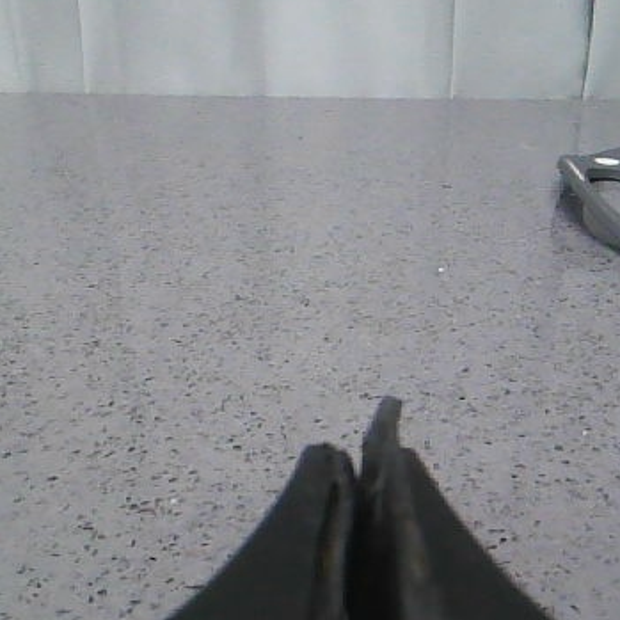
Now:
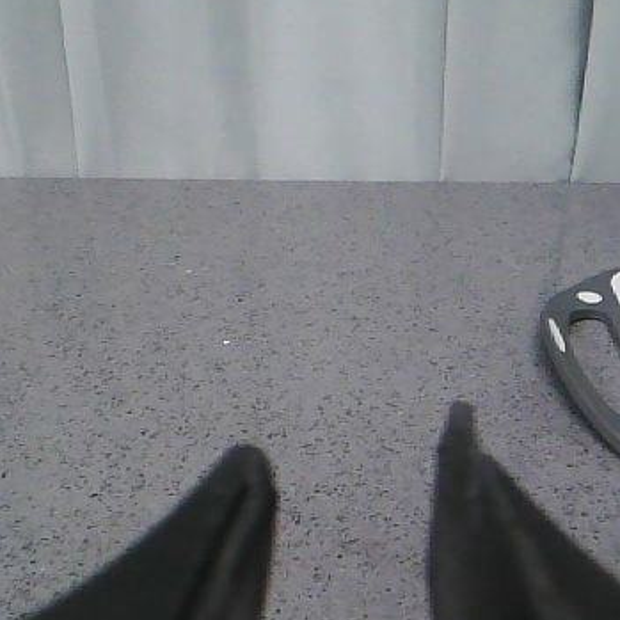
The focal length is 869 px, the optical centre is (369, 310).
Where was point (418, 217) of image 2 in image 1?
[428, 122]
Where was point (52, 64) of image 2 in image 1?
out of view
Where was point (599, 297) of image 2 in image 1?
[617, 161]
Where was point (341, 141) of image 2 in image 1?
[350, 59]
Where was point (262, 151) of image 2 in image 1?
[270, 71]
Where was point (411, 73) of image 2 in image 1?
out of view
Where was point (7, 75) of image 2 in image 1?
out of view
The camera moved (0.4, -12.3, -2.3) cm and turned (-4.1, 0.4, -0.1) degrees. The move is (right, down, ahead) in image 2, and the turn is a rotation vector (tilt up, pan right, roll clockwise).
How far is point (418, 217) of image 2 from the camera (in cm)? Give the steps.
In image 1: (428, 122)
Lens distortion: small
Corrected for the turn = (428, 122) rotated by (4.1, -0.4, 0.1) degrees = (423, 56)
Shift in y = 56 - 217 = -161 px
Pixels from centre = 56 - 310 = -254 px
Depth = (focal length * move down - pixels from centre * move ahead) / shift = (869 * (-12.3) - (-254) * (-2.3)) / (-161) = (-10688.7 - 584.2) / (-161) = -11272.9 / (-161) = 70.0 cm
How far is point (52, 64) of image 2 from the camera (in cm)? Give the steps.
In image 1: out of view, so can't triangulate
Estimated depth ~ 72.2 cm
